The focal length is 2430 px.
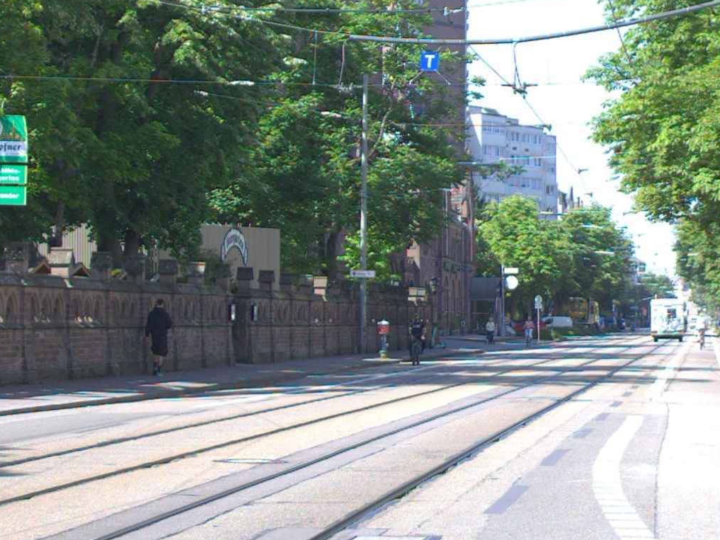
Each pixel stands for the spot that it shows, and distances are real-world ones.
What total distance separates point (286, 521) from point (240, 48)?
179 ft

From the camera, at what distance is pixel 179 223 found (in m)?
70.3

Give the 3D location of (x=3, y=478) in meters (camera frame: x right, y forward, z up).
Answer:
(-3.27, 22.32, -1.90)

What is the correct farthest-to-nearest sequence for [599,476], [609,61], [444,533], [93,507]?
[609,61] → [599,476] → [93,507] → [444,533]

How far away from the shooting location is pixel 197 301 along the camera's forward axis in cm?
6313

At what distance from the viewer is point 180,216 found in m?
71.1

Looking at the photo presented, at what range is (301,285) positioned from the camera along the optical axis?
79.0 meters

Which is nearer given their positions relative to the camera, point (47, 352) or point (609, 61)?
point (47, 352)

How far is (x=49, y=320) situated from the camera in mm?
49352

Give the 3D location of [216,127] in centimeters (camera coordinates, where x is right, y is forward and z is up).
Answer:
(-410, 6982, 407)

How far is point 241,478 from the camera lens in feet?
72.8

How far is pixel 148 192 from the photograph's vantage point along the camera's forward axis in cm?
6918

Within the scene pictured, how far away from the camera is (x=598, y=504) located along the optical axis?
1925 centimetres

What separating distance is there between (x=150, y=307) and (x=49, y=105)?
414 inches

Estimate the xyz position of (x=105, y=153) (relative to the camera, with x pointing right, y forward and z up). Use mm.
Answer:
(-6324, 60721, 2863)

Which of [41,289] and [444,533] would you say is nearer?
[444,533]

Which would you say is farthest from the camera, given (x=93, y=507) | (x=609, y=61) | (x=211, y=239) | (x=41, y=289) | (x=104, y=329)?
(x=211, y=239)

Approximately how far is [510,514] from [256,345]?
172 ft

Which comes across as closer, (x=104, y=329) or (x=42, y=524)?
(x=42, y=524)

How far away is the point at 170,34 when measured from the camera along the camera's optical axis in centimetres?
6766

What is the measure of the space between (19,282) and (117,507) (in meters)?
29.2

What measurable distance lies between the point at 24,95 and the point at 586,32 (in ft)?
38.1

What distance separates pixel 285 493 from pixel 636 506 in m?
3.08
